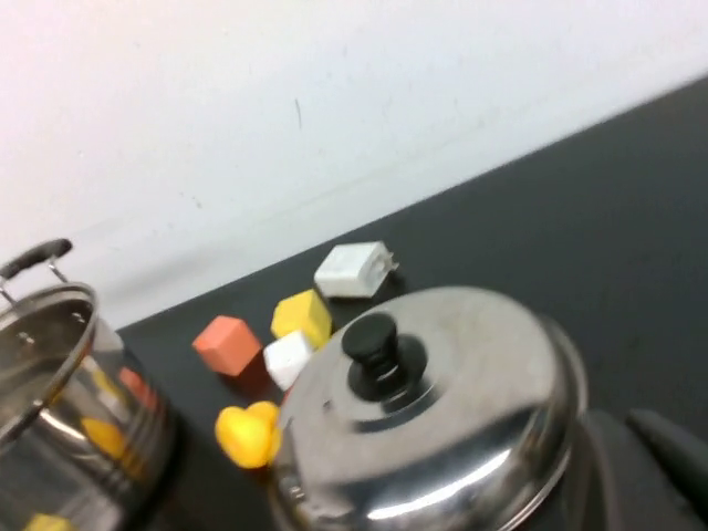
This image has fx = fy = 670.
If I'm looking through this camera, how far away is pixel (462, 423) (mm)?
380 millimeters.
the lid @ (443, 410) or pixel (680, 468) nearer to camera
Pixel (680, 468).
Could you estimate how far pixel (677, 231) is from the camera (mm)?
473 millimeters.
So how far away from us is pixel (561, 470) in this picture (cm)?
37 centimeters.
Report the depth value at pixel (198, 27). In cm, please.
60 centimeters.
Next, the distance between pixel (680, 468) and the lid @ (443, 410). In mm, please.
299 millimeters.
